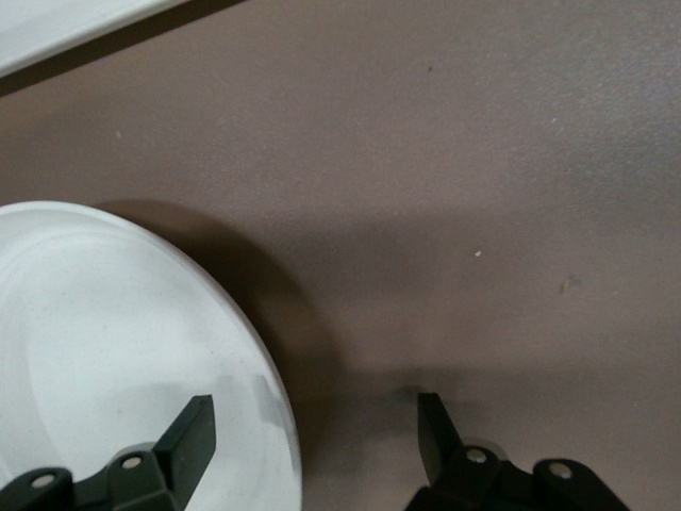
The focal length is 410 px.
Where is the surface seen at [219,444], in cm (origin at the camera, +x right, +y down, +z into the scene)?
(-5.4, 8.2, 18.0)

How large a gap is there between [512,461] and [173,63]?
0.196m

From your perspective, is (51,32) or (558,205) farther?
(51,32)

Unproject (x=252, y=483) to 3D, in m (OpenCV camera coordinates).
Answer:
(-0.039, 0.098, 0.176)

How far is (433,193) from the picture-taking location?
140mm

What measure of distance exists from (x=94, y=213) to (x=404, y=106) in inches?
4.58

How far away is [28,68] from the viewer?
17.2 centimetres

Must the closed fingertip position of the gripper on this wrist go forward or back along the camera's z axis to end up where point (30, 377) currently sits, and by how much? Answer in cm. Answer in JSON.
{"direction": "forward", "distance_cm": 3.7}

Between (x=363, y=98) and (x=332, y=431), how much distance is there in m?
0.129

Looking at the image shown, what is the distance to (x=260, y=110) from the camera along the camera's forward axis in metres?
0.150

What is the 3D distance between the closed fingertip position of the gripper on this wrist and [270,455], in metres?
0.030

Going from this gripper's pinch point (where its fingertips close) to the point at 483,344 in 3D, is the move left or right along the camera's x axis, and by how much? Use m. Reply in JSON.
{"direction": "right", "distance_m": 0.061}

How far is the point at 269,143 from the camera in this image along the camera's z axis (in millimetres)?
152

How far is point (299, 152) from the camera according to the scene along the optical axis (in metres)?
0.150

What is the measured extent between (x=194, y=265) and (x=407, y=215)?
0.081 m

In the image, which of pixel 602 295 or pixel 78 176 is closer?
pixel 602 295

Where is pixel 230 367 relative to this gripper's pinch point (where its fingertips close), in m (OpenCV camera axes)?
(-0.036, -0.014, 0.007)

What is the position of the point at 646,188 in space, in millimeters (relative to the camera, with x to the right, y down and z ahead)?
(92, -21, 124)

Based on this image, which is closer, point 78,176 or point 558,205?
point 558,205

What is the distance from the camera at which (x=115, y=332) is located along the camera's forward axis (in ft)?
0.600

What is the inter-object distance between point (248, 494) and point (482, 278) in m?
0.136

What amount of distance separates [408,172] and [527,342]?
7.1 centimetres

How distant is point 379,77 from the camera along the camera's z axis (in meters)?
0.138

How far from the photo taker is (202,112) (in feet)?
0.512

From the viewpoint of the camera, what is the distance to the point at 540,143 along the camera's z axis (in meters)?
0.129
